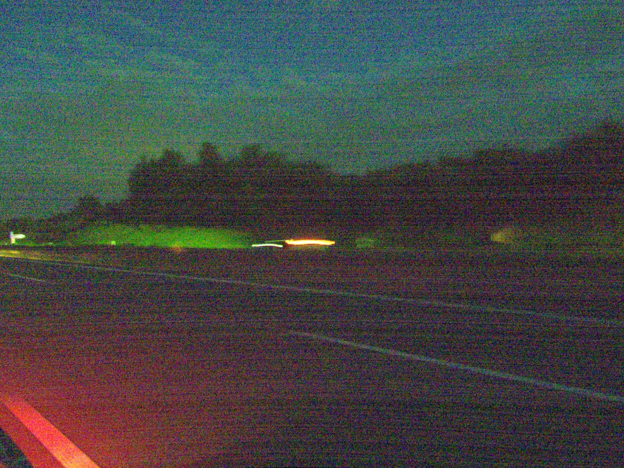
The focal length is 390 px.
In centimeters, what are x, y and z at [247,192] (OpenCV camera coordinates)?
(-890, -564, 5329)

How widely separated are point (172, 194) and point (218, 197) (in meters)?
9.98

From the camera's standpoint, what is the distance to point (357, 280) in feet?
35.8

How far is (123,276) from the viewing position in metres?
15.2

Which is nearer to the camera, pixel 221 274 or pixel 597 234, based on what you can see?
pixel 221 274

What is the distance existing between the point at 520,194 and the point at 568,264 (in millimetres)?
25741

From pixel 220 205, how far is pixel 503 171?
3253 cm

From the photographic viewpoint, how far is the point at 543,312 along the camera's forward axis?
7.01 metres

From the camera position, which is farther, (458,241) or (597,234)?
(458,241)

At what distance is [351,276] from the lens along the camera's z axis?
11.1 metres

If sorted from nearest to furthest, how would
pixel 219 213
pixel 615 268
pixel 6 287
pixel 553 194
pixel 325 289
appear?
pixel 615 268 < pixel 325 289 < pixel 6 287 < pixel 553 194 < pixel 219 213

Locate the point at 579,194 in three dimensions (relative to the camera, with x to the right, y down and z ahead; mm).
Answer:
(18512, -2703, 27768)

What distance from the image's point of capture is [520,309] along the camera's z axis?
733 centimetres

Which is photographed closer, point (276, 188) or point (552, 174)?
point (552, 174)

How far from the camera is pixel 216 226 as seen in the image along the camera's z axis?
5696 cm

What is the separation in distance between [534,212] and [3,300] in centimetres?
3335

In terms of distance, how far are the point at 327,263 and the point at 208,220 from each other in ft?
152

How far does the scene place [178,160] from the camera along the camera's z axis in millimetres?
59579

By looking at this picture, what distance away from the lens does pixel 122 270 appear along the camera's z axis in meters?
18.1

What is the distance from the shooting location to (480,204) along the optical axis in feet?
107

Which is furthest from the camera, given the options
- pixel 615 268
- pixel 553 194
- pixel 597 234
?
pixel 553 194

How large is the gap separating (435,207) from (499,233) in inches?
245

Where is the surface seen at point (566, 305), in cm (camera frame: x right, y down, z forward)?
(482, 132, 758)
